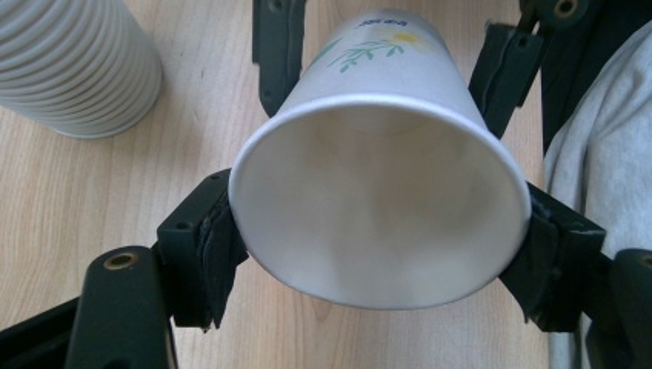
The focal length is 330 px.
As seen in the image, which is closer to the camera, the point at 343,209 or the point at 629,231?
the point at 343,209

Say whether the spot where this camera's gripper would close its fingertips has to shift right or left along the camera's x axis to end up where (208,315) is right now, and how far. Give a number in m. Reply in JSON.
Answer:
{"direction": "left", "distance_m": 0.036}

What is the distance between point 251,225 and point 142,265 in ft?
0.087

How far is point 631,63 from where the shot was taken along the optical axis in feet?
0.627

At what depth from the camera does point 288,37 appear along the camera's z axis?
99 millimetres

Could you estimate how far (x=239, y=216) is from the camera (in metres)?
0.080

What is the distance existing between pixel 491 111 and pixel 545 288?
0.058m

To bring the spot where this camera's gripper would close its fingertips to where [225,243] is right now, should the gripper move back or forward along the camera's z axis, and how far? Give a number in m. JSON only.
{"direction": "back", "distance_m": 0.034}

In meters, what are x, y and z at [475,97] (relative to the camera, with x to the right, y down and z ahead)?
(0.050, -0.028, 0.109)

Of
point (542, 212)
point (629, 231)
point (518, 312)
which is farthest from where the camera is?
point (518, 312)

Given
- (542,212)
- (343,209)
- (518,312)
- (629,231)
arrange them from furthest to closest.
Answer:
1. (518,312)
2. (629,231)
3. (343,209)
4. (542,212)

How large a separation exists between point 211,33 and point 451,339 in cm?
21.5

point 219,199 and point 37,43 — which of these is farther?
point 37,43

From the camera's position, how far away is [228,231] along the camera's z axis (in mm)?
80

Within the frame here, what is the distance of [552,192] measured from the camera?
19.1cm

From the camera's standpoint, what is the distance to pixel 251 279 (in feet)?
0.558

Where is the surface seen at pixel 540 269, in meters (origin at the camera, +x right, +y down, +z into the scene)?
(0.045, 0.018, 0.069)

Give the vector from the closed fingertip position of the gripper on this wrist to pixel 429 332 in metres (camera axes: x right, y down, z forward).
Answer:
(0.044, 0.071, 0.059)

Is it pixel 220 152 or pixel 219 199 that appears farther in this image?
pixel 220 152

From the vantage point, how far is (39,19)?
0.349 feet

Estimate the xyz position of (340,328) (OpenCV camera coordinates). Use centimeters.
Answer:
(0.8, 7.3, 16.9)

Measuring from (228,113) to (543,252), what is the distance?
163 mm

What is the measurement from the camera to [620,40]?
0.210 metres

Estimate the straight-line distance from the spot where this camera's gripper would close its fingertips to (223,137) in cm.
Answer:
10.2

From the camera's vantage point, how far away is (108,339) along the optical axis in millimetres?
48

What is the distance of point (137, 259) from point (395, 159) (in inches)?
3.18
